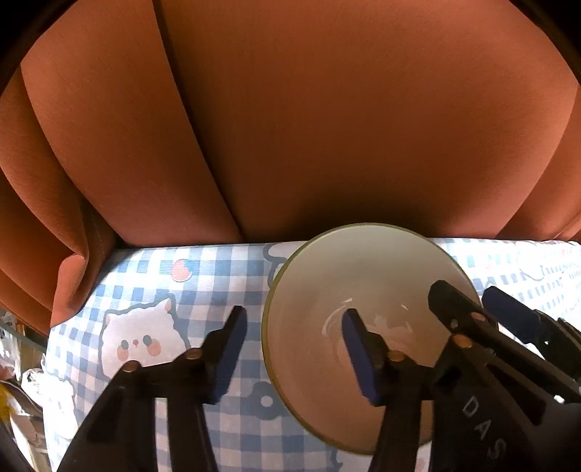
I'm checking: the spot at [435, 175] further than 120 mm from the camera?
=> yes
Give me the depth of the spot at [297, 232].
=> The distance between the lens and the spot at [297, 232] is 217 mm.
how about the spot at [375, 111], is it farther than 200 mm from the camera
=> no
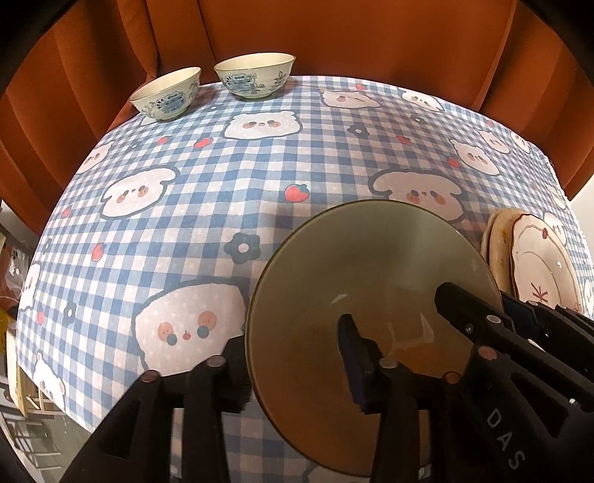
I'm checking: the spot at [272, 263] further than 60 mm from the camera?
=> yes
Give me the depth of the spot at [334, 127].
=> The distance between the lens and the spot at [334, 127] is 260 mm.
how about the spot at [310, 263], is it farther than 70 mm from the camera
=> yes
